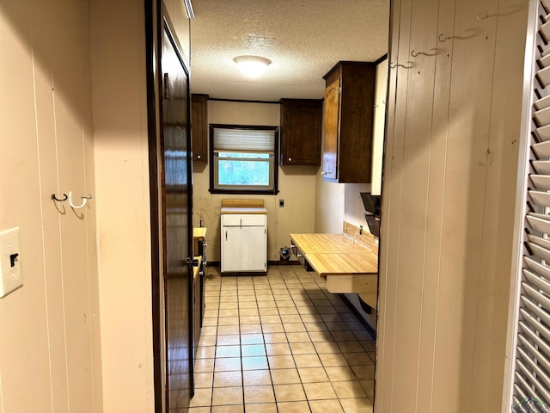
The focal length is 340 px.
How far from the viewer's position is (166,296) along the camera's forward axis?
53.9 inches

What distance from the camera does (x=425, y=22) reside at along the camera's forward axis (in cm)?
114

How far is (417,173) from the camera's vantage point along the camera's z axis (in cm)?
119

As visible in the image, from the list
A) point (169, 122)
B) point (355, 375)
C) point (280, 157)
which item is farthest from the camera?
point (280, 157)

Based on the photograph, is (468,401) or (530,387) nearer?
(530,387)

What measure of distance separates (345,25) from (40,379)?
2.49m

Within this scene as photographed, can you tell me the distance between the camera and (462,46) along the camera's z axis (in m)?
0.94

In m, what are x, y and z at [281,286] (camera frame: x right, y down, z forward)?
(0.08, 1.05, 4.48)

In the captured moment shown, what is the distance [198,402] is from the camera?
7.28 ft

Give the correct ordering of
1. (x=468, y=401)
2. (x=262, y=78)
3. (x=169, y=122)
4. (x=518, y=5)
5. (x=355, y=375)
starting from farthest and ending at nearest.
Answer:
(x=262, y=78), (x=355, y=375), (x=169, y=122), (x=468, y=401), (x=518, y=5)

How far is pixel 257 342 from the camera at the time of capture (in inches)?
118

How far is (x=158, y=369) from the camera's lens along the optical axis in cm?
129

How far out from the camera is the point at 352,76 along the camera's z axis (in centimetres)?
311

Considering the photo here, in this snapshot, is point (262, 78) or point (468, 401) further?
point (262, 78)

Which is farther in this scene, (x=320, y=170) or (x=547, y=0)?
(x=320, y=170)

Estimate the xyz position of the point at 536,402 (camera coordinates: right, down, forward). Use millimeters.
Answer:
(486, 363, 632)

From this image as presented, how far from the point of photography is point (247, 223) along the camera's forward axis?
4.73m

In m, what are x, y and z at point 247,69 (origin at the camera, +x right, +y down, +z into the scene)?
(-0.27, -1.30, 3.24)

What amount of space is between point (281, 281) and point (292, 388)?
229 centimetres

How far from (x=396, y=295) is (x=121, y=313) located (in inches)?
40.9

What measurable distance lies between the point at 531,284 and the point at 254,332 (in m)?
2.80

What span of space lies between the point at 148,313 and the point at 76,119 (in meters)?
0.71

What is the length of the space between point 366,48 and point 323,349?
2526mm
